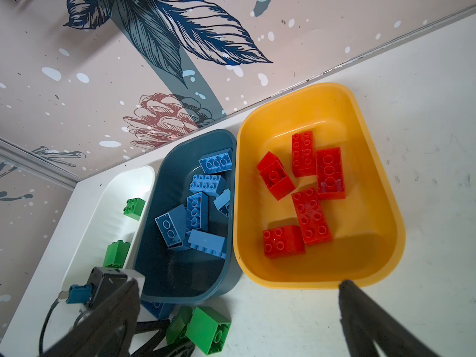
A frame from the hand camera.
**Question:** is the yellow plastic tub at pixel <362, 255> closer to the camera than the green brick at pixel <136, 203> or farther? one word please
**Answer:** closer

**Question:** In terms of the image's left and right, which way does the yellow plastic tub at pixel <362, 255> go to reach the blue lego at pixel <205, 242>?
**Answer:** left

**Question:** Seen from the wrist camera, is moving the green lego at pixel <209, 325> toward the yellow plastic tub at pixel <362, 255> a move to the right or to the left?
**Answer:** right

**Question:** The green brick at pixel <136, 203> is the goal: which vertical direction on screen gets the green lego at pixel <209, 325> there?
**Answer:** up

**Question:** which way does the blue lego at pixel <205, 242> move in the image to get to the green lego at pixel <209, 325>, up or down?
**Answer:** down

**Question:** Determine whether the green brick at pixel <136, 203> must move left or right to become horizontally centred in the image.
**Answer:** right

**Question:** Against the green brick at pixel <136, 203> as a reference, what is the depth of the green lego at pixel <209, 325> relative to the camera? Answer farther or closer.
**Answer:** closer

